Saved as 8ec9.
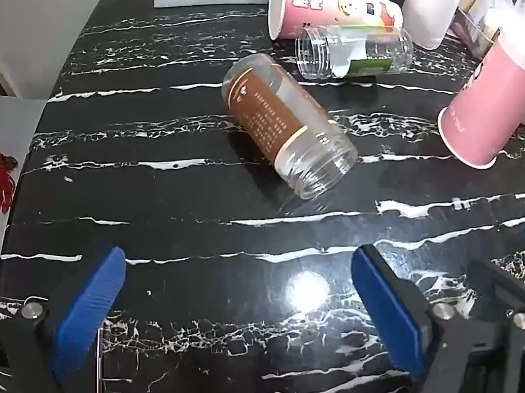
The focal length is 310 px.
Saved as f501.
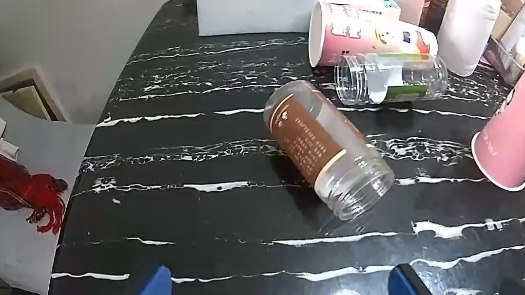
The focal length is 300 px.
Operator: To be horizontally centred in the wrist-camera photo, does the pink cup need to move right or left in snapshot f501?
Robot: Left.
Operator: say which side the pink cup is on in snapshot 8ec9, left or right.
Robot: Right.
